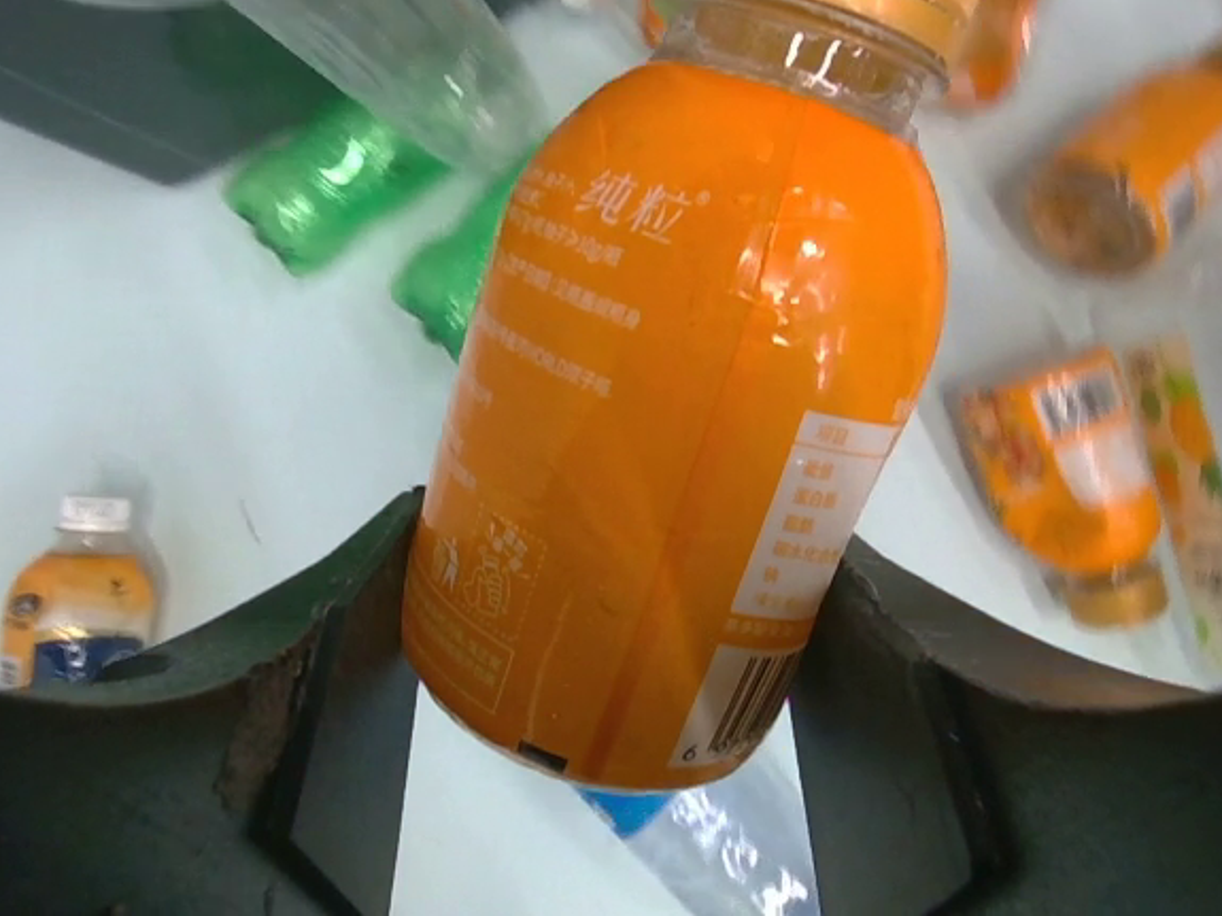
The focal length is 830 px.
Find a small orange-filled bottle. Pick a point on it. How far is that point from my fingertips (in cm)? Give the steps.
Where the fingertips would meet: at (608, 511), depth ≈ 14.9 cm
Small orange-filled bottle: at (708, 321), depth ≈ 9.0 cm
Ahead = object depth - fingertip depth = 9.0 - 14.9 = -5.9 cm
Right of the fingertips ≈ 1.2 cm
Down from the fingertips ≈ -2.8 cm
Distance = sqrt(ahead^2 + right^2 + down^2) = sqrt((-5.9)^2 + 1.2^2 + (-2.8)^2) = 6.6 cm
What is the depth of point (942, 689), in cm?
7.0
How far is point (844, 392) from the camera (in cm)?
9.5
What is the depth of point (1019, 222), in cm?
39.9
